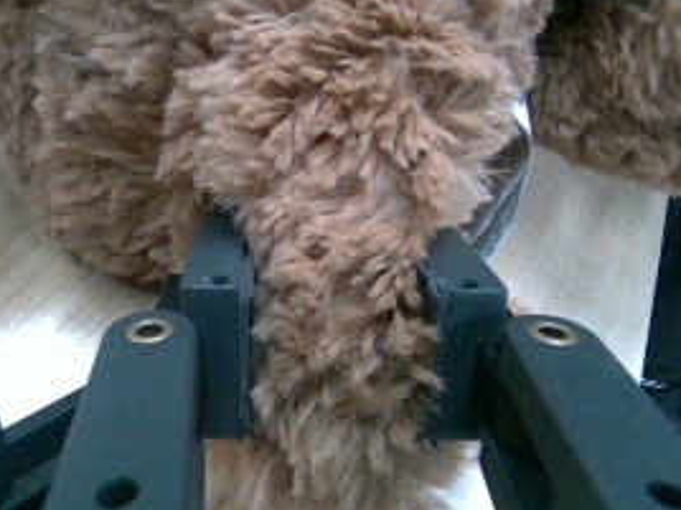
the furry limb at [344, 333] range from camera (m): 0.077
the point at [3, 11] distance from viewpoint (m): 0.114
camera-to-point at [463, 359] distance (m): 0.078
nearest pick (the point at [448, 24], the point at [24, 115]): point at [448, 24]
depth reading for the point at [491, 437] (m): 0.076
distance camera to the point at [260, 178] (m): 0.080
